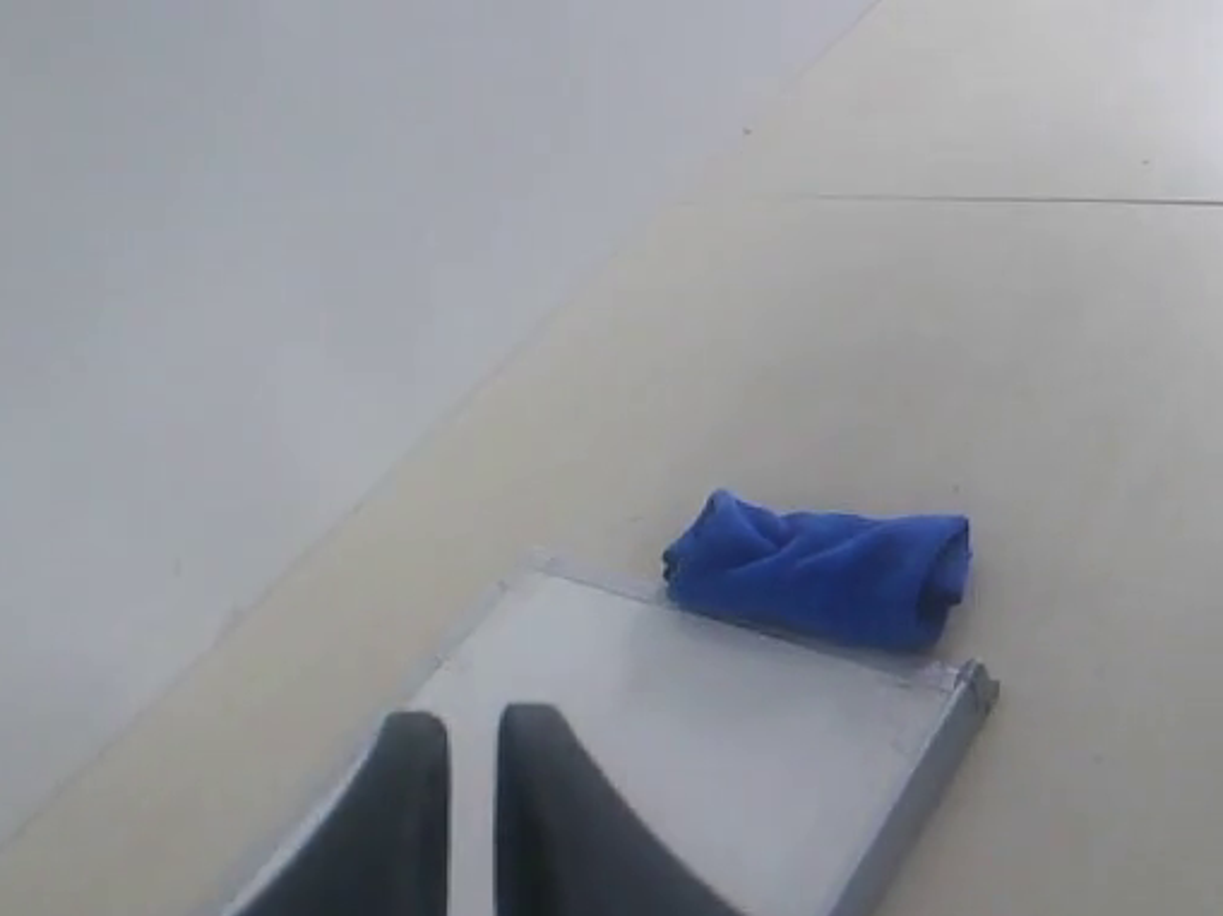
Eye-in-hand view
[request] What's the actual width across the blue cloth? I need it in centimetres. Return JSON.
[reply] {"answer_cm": 6.9}
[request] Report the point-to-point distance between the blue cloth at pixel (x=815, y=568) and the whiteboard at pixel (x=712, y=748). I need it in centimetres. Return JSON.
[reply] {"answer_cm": 10.9}
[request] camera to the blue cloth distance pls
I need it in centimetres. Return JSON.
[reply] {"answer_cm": 61.7}
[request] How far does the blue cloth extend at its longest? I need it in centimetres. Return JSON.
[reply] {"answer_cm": 15.7}
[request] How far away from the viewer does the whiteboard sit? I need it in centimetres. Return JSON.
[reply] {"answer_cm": 59.4}
